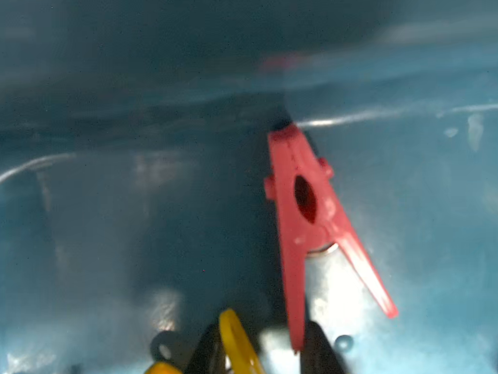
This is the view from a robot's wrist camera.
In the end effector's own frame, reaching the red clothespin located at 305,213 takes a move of 11 mm to the right, 41 mm up and 1 mm forward.
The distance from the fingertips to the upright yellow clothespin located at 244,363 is 10 mm.
